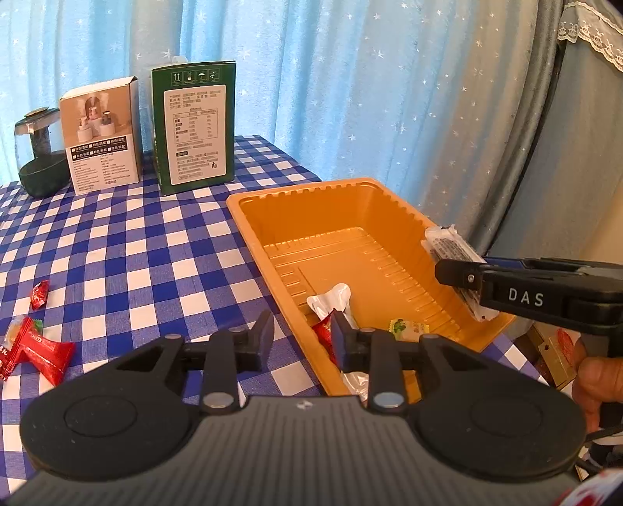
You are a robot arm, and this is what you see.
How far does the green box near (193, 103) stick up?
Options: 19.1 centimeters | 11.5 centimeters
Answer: 19.1 centimeters
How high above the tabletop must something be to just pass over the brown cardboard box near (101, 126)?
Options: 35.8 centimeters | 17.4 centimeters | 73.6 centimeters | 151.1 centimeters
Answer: 17.4 centimeters
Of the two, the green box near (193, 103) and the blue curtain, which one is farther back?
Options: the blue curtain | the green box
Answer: the blue curtain
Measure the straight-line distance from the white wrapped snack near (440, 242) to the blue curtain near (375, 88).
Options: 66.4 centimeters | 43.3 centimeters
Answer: 66.4 centimeters
